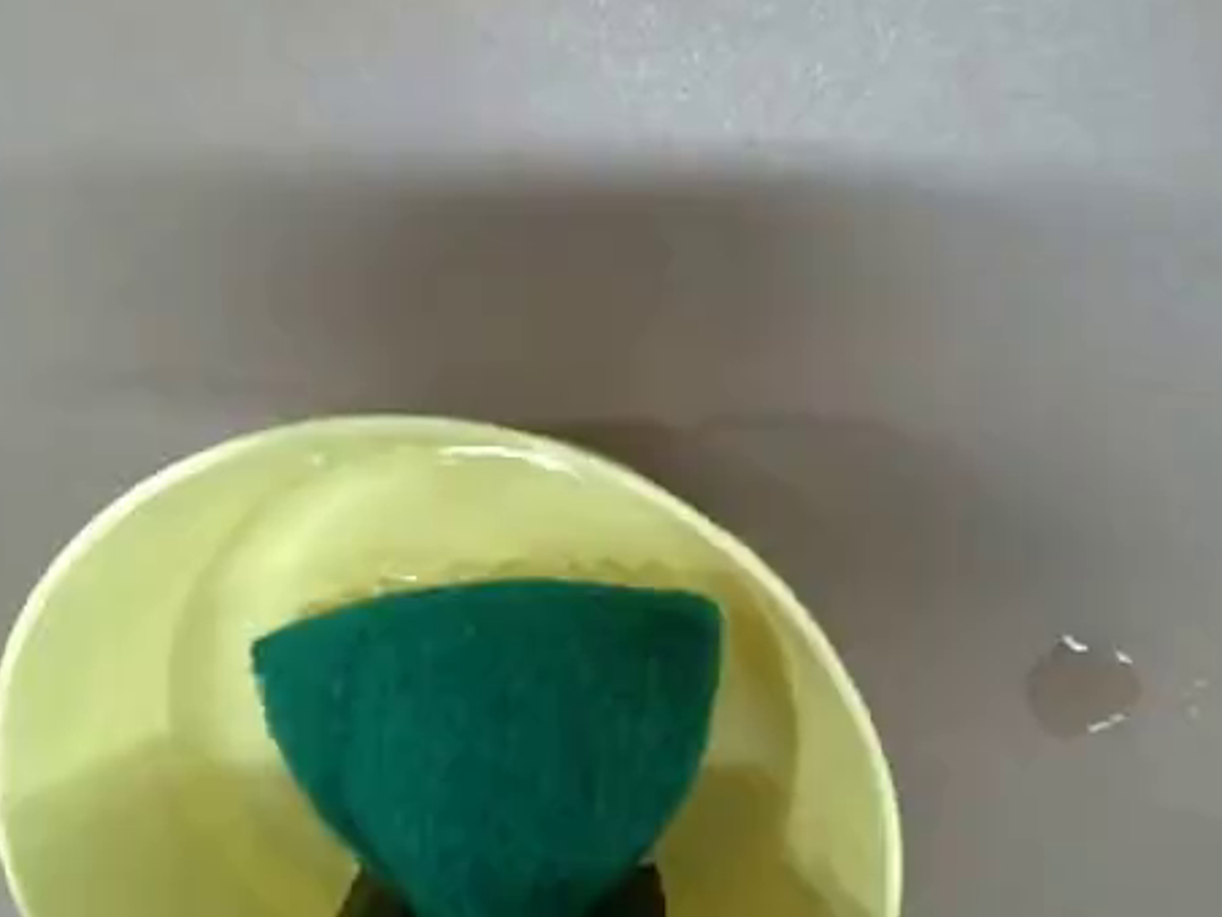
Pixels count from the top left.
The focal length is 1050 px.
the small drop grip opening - 1.8 cm
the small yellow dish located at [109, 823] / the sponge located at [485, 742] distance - 6.5 cm
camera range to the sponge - 12.9 cm
